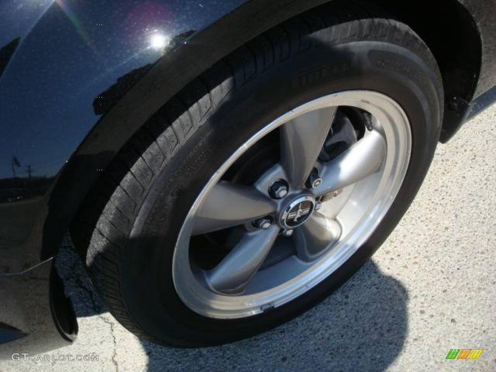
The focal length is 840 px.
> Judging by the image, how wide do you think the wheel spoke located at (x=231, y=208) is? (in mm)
69
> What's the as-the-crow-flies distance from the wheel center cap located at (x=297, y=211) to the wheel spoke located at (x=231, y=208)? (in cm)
12.4
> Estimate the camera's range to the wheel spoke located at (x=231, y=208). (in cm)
128.3
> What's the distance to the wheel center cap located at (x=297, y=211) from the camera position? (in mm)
1350
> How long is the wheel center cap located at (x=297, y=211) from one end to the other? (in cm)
6.8
